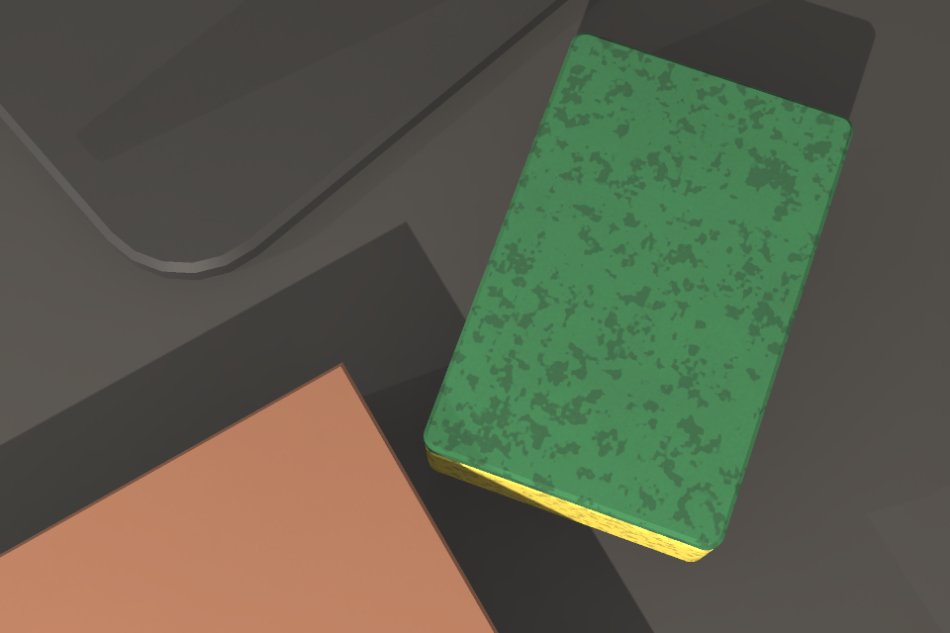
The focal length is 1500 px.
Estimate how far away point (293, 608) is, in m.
0.312
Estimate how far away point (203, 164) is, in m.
0.369
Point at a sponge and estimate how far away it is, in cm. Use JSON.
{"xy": [639, 298], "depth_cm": 33.7}
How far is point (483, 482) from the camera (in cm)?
34.7
